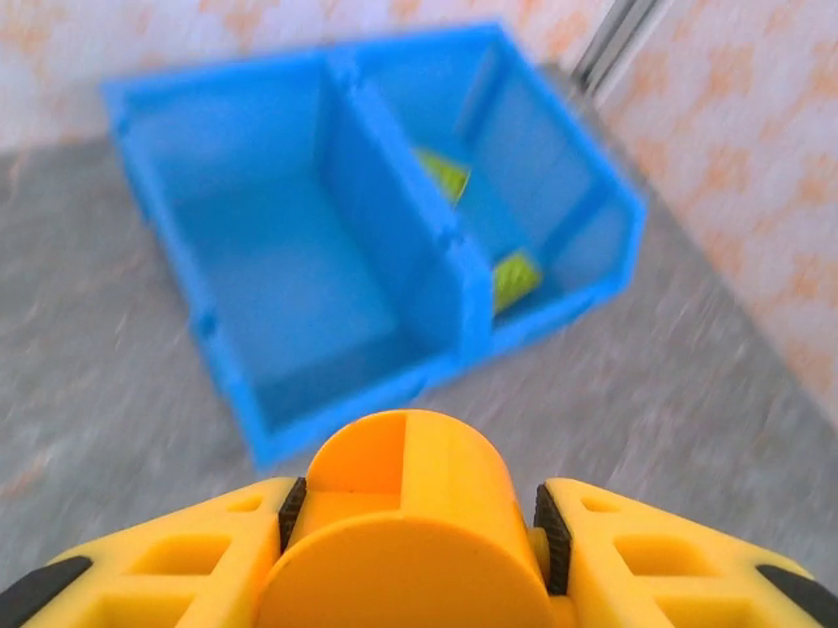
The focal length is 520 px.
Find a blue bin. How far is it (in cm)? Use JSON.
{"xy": [333, 275], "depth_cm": 40.7}
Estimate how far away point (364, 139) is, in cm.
35.0
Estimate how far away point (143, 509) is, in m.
0.310
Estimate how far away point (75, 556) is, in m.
0.064
